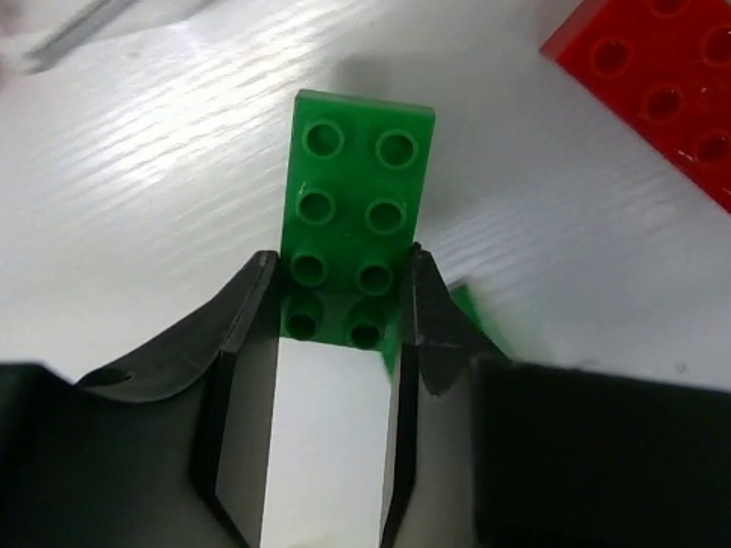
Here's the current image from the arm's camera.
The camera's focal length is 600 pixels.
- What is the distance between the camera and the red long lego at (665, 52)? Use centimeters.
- I'd say 12.9 cm.
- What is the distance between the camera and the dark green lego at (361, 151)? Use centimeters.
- I'd say 13.0 cm.
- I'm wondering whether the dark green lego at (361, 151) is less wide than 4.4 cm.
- Yes
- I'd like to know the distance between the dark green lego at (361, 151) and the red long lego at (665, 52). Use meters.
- Straight line: 0.070 m.
